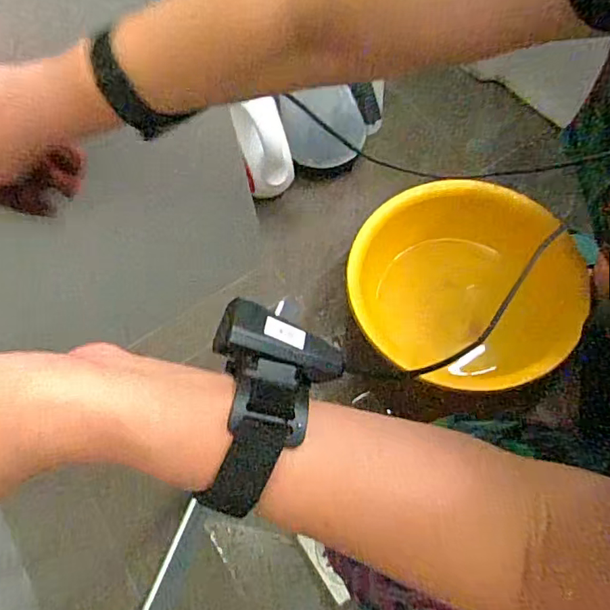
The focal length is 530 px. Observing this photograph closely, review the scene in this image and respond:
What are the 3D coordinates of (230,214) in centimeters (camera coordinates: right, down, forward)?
(-12.4, -15.1, 87.5)

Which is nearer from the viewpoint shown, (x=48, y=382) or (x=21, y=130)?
(x=48, y=382)

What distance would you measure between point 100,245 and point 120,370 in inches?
24.36

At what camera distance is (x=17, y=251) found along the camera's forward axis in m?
0.732

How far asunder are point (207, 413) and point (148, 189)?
2.190 ft

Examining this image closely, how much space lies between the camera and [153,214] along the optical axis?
0.836 m

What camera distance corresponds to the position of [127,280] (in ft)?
2.663

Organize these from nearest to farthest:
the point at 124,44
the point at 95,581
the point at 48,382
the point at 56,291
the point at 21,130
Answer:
1. the point at 48,382
2. the point at 124,44
3. the point at 21,130
4. the point at 95,581
5. the point at 56,291

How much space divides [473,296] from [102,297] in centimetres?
56.0

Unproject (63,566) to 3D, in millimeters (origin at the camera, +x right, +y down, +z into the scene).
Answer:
(-306, 331, 667)

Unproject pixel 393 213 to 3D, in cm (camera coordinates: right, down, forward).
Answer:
(13.2, -13.7, 78.8)

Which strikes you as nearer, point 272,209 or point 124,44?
point 124,44

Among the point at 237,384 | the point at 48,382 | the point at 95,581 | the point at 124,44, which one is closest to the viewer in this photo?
the point at 48,382

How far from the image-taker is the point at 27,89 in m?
0.394

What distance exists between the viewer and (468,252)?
0.815 meters

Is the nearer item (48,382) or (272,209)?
(48,382)

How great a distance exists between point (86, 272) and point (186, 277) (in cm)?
14.9

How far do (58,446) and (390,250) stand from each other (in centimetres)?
65.3

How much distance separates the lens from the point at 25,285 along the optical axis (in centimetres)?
73.2

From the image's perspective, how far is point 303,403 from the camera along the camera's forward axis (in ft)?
0.832

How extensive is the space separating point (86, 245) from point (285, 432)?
651mm

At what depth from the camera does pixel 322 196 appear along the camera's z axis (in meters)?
0.894

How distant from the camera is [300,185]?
2.915 feet
